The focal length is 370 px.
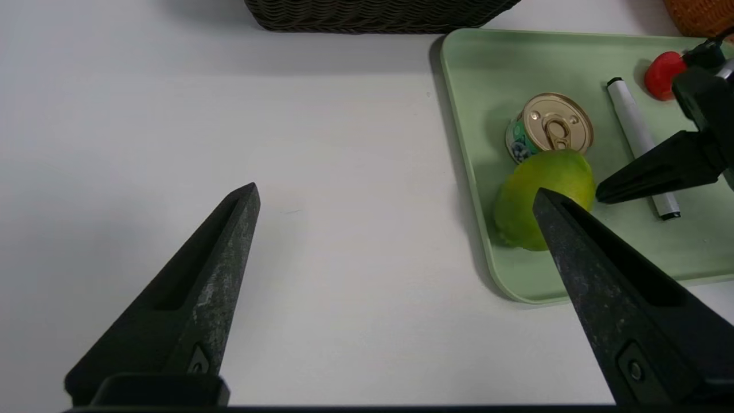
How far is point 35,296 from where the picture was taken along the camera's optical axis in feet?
0.769

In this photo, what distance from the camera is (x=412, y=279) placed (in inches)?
11.14

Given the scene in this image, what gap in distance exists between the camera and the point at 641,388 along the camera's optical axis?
0.075 m

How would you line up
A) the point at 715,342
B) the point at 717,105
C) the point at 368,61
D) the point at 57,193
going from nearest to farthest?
the point at 715,342, the point at 717,105, the point at 57,193, the point at 368,61

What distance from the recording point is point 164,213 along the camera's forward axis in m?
0.266

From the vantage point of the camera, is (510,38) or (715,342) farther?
(510,38)

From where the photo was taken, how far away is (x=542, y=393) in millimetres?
271

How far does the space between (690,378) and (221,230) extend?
0.345 feet

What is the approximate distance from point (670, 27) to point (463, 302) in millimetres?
448

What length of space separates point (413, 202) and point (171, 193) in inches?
7.31

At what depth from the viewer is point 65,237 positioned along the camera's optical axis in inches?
9.81

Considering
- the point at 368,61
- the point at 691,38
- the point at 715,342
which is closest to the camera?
the point at 715,342

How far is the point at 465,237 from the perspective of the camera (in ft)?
0.993

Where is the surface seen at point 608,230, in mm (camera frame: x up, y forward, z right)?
(-6, 101, 67)

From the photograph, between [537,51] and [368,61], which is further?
[537,51]

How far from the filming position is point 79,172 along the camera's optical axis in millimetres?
266

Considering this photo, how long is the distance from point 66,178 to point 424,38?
32.9cm

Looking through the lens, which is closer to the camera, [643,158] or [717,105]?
[717,105]

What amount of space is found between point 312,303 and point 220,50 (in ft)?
0.764

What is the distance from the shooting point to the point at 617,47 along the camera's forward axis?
0.411m

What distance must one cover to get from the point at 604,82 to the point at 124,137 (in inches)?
18.14

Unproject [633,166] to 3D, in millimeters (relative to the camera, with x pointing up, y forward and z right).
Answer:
(33, 279, 204)

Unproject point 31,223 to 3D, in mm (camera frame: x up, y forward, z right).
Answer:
(-10, 248, -227)
